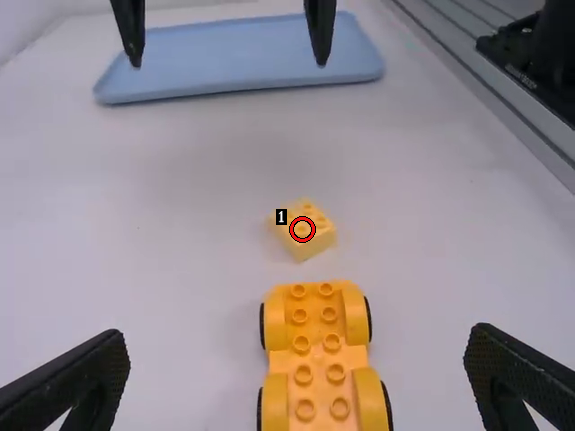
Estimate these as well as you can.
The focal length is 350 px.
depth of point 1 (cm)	25.0
